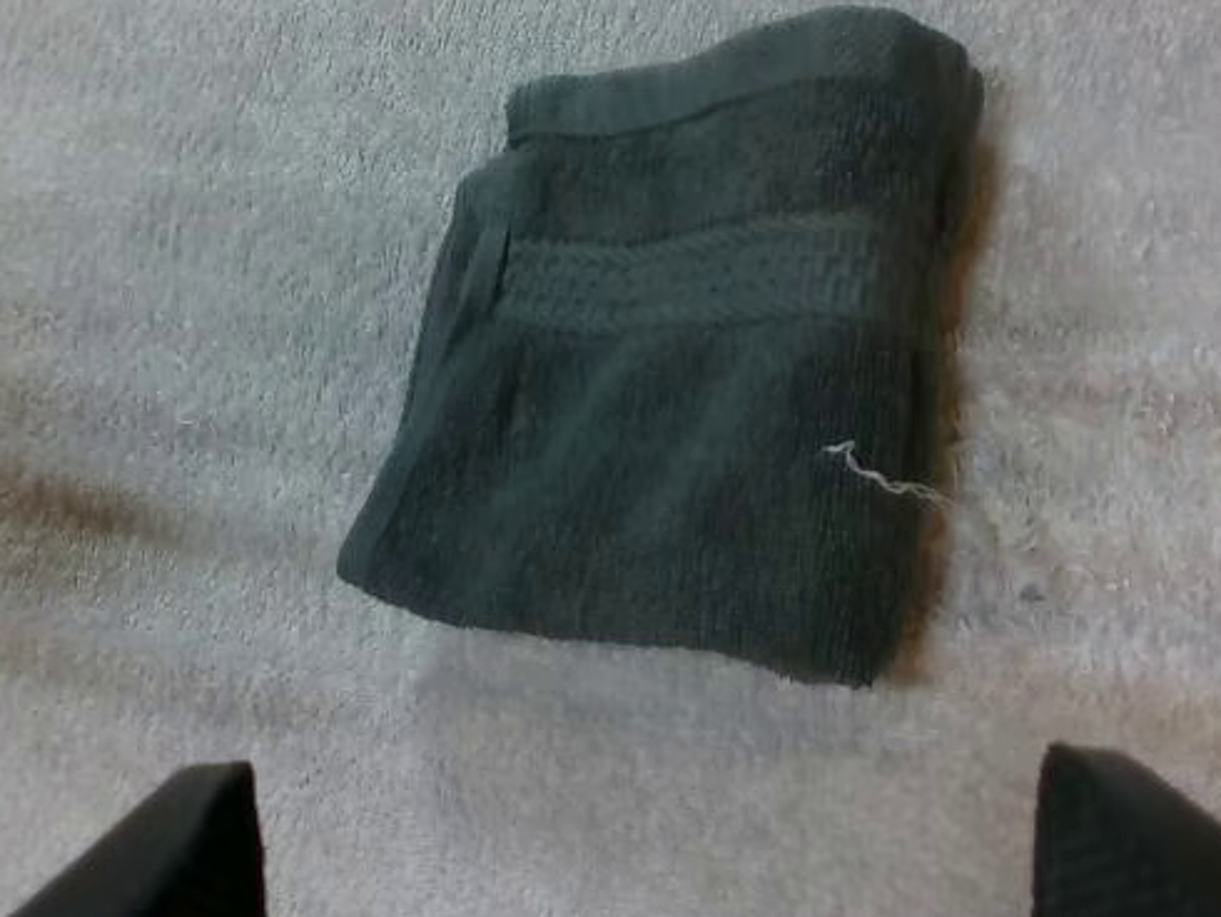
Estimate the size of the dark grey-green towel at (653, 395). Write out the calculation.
True span ≈ 14.5 cm
Endpoints: (616, 641), (706, 52)
Span in the image = √((706 − 616)² + (641 − 52)²) = 596 px
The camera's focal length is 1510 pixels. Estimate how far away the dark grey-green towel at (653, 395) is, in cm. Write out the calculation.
Distance = focal length × true span / span in the image = 1510 × 14.5 / 596 = 36.7 cm
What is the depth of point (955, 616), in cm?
32.5
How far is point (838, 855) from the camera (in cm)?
32.4
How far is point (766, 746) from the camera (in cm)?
33.7
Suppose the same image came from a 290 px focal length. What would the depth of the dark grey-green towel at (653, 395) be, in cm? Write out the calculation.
Distance = focal length × true span / span in the image = 290 × 14.5 / 596 = 7.1 cm
